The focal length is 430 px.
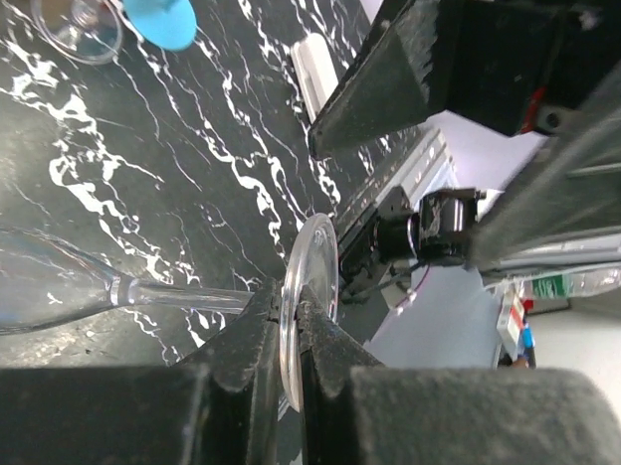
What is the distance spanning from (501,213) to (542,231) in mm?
23

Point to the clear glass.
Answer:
(31, 283)

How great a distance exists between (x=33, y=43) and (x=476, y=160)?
2.246 feet

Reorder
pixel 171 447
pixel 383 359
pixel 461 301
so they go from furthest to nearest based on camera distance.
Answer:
1. pixel 461 301
2. pixel 383 359
3. pixel 171 447

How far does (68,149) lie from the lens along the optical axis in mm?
321

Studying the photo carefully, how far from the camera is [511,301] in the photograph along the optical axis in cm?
89.2

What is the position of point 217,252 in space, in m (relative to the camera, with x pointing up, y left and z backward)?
(-0.020, 0.089, -0.408)

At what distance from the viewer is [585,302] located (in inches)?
110.77

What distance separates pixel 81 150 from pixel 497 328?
2.650ft

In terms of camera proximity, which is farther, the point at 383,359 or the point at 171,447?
the point at 383,359

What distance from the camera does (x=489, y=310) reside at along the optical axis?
0.85 m

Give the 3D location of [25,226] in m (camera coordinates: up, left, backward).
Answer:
(0.004, 0.201, -0.293)

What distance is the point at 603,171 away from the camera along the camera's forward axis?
4.91 inches

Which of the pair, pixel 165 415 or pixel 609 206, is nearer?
pixel 165 415

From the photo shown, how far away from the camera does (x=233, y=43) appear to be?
45.9cm

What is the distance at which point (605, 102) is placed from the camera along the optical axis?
0.11 meters

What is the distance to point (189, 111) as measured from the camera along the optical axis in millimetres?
407

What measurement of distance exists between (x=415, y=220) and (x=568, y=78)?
380mm
